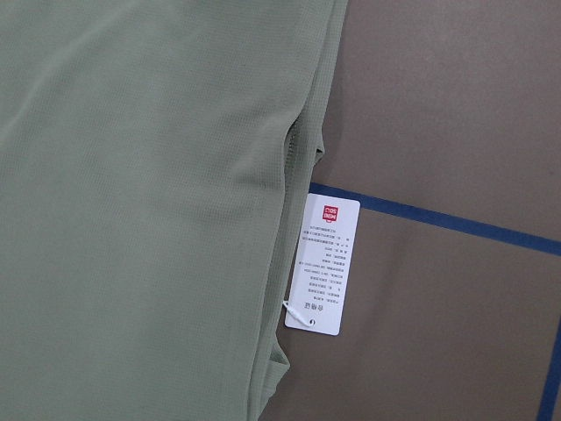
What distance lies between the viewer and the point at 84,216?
313 millimetres

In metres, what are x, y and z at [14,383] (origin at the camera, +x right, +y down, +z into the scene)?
(-0.205, 0.134, 0.309)

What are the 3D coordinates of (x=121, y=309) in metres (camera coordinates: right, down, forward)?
(-0.121, 0.076, 0.307)

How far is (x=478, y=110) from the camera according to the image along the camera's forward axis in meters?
0.300

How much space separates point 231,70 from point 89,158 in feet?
0.426

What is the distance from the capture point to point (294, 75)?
1.008ft

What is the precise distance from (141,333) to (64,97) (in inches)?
7.66

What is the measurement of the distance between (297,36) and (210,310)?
21.9 cm

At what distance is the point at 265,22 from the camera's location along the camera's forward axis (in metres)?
0.315

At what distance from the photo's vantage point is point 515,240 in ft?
0.958

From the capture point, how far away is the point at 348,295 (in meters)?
0.298

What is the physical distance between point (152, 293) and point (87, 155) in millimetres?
119

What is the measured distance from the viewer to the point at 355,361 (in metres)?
0.295

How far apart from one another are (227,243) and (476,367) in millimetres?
200

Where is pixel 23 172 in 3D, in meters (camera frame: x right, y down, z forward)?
(-0.203, -0.029, 0.317)

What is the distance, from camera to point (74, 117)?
31.9cm

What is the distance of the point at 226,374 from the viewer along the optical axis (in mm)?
294

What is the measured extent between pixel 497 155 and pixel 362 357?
17.7cm
